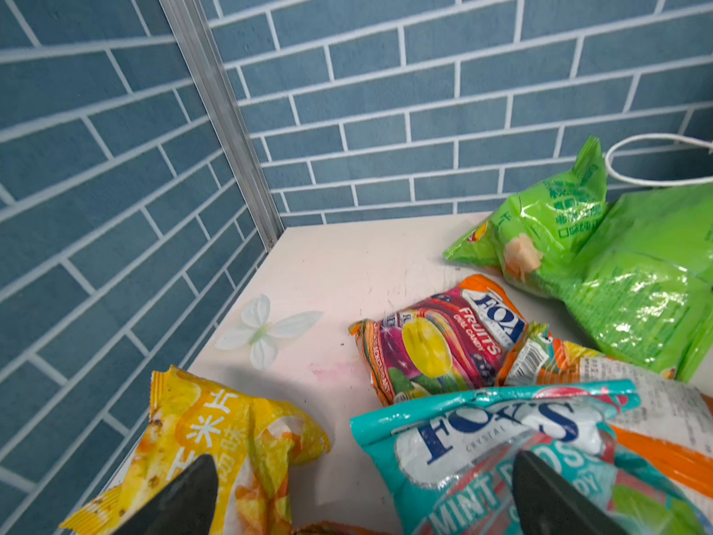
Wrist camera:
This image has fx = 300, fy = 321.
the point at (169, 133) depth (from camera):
36cm
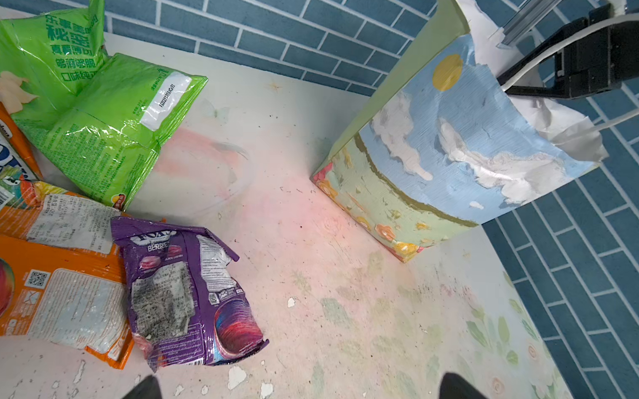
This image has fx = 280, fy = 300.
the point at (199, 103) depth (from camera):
41cm
